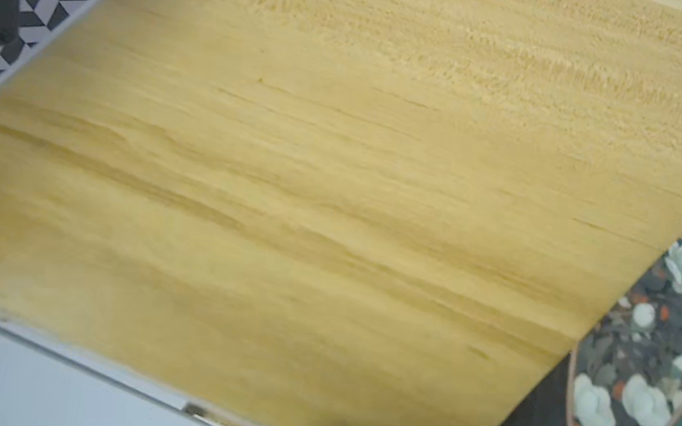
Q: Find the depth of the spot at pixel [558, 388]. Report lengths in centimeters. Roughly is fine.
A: 10 cm
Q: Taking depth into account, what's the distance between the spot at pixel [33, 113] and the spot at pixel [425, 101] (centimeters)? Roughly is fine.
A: 9 cm
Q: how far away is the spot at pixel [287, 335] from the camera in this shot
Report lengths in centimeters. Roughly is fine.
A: 12 cm
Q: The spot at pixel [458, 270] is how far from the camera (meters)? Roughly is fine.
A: 0.12 m
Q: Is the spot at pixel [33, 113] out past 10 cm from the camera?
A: yes
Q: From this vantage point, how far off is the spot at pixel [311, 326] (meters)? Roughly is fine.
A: 0.12 m
